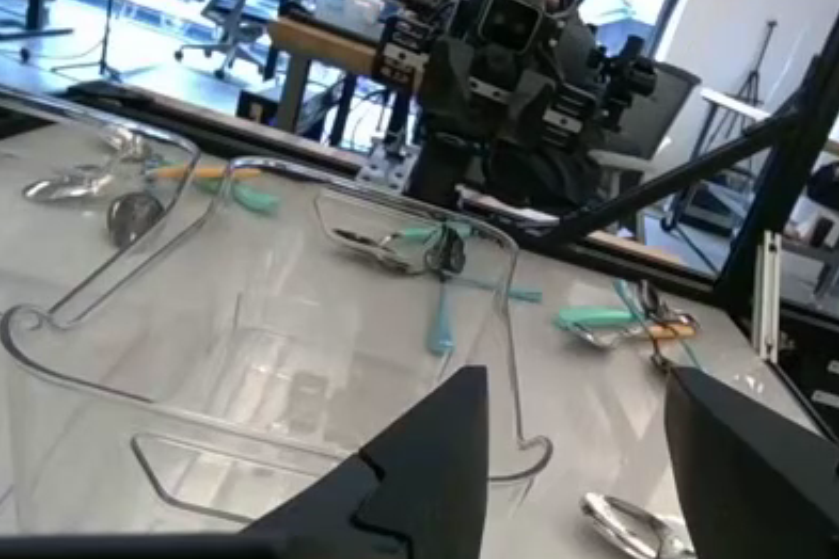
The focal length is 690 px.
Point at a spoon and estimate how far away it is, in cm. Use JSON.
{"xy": [135, 210], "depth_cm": 49.0}
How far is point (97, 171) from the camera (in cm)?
56.4
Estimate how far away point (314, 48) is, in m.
2.007
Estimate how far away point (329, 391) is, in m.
0.392
